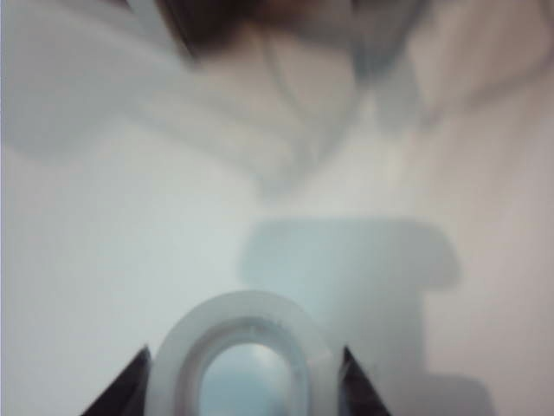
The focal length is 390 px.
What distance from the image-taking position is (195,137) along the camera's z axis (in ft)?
0.641

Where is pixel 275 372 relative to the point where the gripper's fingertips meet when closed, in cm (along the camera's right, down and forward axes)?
(0.6, 2.3, 5.2)

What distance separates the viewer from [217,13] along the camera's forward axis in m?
0.216

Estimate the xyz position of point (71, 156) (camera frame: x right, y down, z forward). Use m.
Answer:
(-0.109, -0.027, 0.202)

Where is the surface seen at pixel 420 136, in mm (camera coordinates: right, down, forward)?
(61, -33, 177)

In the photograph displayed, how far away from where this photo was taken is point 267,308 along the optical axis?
0.110 metres

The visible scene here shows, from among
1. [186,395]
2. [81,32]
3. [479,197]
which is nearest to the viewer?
[186,395]

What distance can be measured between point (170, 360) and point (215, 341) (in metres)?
0.014

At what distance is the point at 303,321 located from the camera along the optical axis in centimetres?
10.8

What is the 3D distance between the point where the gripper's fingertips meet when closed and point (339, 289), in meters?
0.068

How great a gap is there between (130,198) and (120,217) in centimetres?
1.0

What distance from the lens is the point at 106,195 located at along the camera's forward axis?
0.189 meters

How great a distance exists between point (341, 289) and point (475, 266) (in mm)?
52

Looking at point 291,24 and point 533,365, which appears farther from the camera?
point 291,24

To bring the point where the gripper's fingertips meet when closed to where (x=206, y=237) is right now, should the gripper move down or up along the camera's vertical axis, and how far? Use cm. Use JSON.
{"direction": "up", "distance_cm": 2.5}

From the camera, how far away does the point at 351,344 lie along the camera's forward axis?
147 mm

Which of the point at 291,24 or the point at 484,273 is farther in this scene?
the point at 291,24

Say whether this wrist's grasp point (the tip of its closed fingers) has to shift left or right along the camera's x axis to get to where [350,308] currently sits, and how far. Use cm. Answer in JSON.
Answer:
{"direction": "right", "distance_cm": 3.5}

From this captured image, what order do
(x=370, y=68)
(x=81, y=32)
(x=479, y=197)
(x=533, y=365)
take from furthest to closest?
1. (x=81, y=32)
2. (x=370, y=68)
3. (x=479, y=197)
4. (x=533, y=365)

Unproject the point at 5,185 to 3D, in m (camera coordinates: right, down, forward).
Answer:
(-0.142, -0.012, 0.200)

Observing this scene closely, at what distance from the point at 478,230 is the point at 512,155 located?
38 mm

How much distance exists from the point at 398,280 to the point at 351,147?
0.064m

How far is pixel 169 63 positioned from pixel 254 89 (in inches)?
2.13

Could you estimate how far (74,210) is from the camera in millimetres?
189

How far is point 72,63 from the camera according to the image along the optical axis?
9.00 inches

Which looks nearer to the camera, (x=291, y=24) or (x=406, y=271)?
(x=406, y=271)

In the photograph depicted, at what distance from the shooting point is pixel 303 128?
188 millimetres
